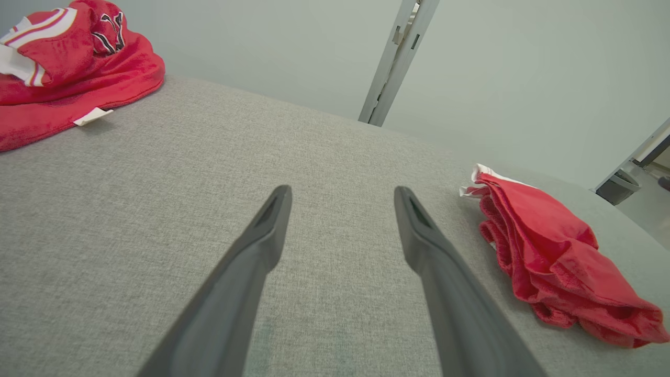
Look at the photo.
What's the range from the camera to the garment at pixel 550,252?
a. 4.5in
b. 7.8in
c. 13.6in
b. 7.8in

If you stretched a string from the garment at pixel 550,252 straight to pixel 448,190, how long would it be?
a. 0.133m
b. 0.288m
a. 0.133m

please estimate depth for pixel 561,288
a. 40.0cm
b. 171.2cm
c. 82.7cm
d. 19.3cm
d. 19.3cm

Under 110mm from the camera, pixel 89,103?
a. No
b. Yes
a. No

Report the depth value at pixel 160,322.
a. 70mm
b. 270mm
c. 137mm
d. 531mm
c. 137mm

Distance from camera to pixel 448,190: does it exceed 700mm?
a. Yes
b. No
b. No

